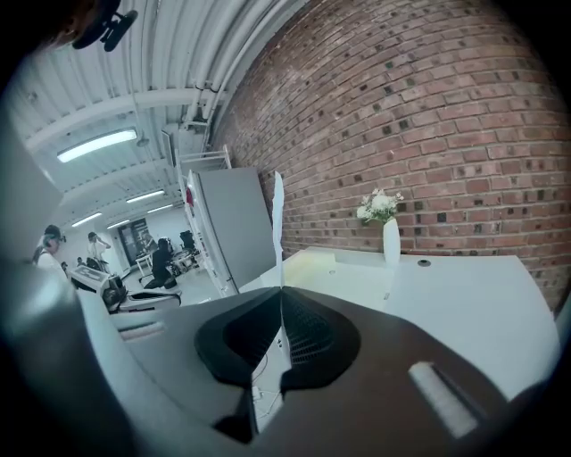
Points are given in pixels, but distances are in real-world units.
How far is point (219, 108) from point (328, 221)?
210.5 cm

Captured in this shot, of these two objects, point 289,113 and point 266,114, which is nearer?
point 289,113

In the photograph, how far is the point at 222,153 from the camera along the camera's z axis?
1.52 meters

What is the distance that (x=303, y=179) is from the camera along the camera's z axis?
34.89 inches

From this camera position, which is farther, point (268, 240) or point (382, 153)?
point (268, 240)

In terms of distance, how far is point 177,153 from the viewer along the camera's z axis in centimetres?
113.7

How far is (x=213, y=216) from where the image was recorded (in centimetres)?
90.6

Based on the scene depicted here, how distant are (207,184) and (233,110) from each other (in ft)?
3.76

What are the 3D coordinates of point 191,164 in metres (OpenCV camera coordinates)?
(-1.090, -0.690, 1.317)

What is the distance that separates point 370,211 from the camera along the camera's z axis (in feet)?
1.66

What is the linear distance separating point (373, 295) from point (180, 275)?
4429mm

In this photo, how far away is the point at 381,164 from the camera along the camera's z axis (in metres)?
0.52

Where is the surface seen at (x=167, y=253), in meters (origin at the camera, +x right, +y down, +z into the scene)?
(-3.321, 0.857, 3.054)

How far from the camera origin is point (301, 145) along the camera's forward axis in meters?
0.81

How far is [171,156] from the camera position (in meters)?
2.02

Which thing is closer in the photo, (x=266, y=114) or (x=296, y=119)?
(x=296, y=119)

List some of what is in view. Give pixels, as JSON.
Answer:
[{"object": "sheet", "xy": [277, 224]}]

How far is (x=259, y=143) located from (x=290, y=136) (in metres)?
0.41
